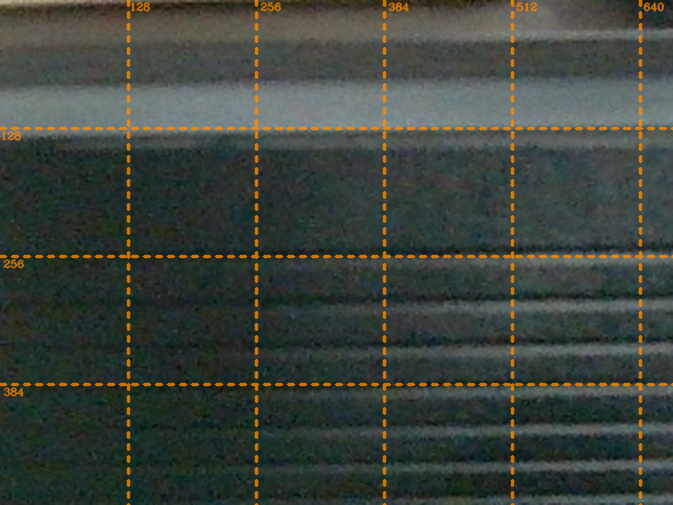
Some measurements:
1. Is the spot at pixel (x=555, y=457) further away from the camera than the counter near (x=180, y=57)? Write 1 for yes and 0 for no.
1
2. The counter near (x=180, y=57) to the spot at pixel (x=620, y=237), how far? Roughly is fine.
18 centimetres
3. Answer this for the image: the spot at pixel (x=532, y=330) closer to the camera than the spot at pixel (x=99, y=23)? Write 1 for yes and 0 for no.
0
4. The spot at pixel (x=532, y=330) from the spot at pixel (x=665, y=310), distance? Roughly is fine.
5 centimetres
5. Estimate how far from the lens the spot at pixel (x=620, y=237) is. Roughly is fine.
35 centimetres
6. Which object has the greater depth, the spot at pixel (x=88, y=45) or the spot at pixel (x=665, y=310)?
the spot at pixel (x=665, y=310)
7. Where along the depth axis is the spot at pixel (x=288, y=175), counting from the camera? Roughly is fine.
33 centimetres
